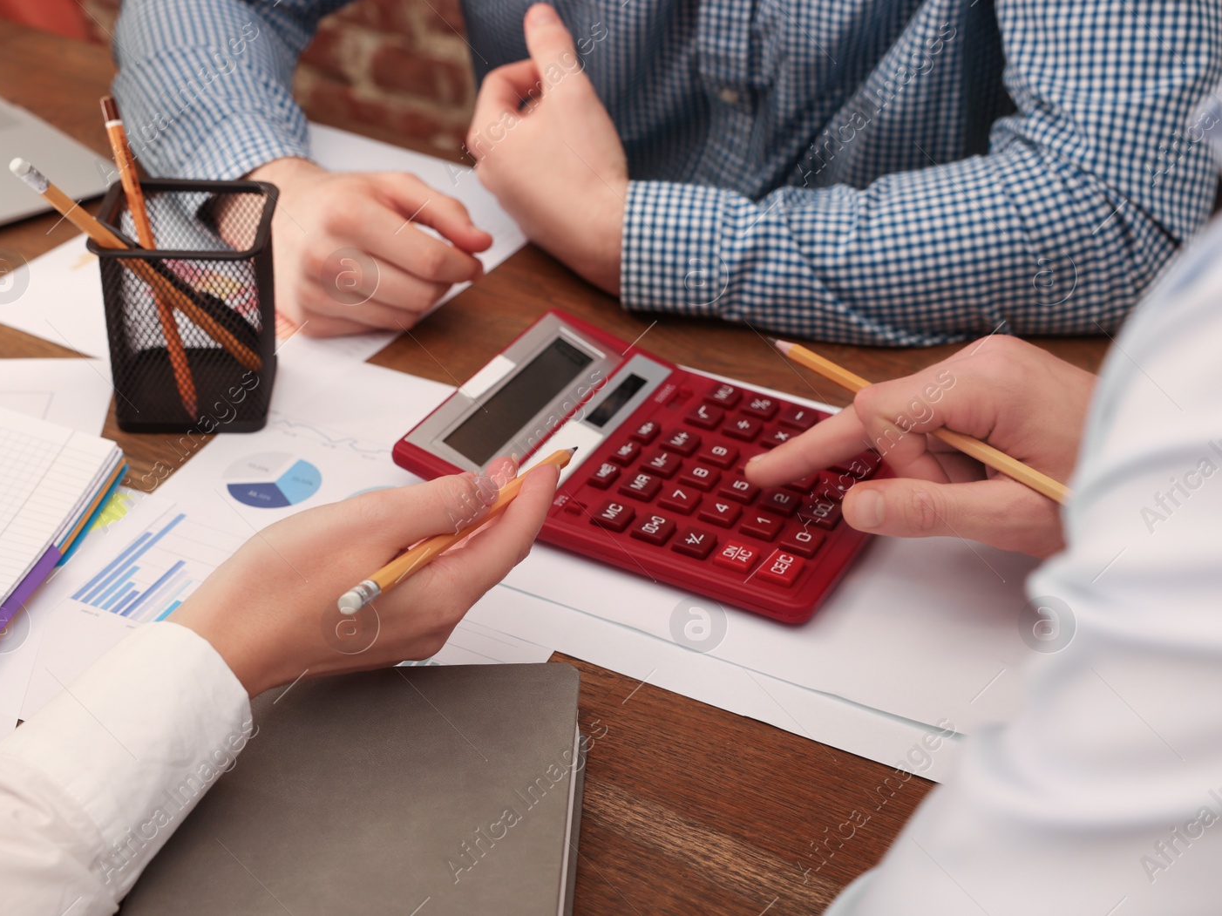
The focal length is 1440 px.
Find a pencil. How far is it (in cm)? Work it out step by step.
Position in the image: (150, 244)
Opposite edges: (105, 97), (194, 417)
Size in pixels = sqrt((194 - 105)^2 + (417 - 97)^2) = 332 px
Actual size: about 13.7 cm
Depth = focal length * actual size / size in pixels = 1440 * 13.7 / 332 = 59.4 cm
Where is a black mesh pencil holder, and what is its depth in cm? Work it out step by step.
Position in the image: (192, 306)
Opposite edges: (189, 428), (194, 180)
Size in pixels = sqrt((194 - 189)^2 + (428 - 180)^2) = 248 px
Actual size: about 10.3 cm
Depth = focal length * actual size / size in pixels = 1440 * 10.3 / 248 = 59.8 cm
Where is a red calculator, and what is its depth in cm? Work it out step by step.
Position in the image: (654, 467)
Opposite edges: (465, 383), (854, 555)
Size in pixels = sqrt((854 - 465)^2 + (555 - 383)^2) = 425 px
Actual size: about 16.9 cm
Depth = focal length * actual size / size in pixels = 1440 * 16.9 / 425 = 57.3 cm
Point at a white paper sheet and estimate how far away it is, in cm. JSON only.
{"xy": [78, 285], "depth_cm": 69.9}
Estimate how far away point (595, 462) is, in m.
0.579
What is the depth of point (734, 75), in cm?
79.3
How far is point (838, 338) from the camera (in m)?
0.682
